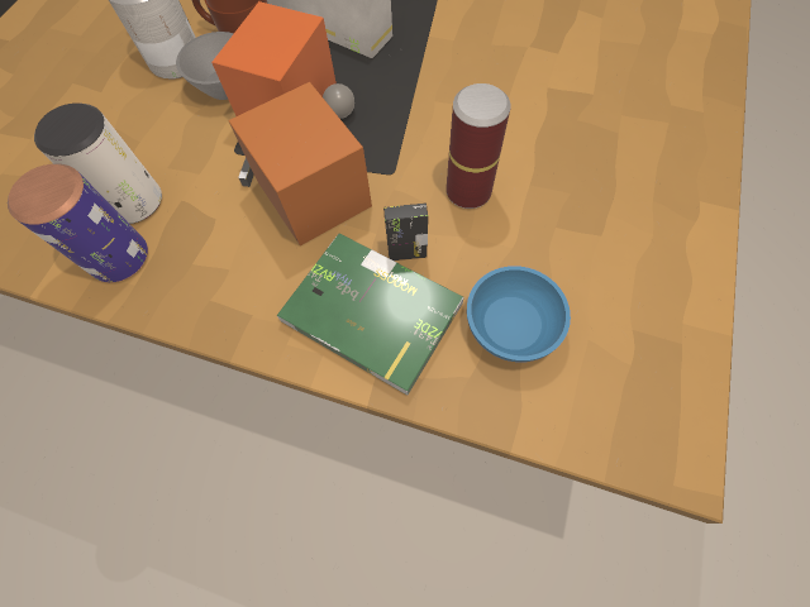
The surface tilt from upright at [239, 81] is 0 degrees.
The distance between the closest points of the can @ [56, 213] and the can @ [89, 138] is 0.4 inches.
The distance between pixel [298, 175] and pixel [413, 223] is 4.6 inches.
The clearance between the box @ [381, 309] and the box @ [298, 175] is 0.8 inches.
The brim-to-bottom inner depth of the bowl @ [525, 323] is 1.2 inches.
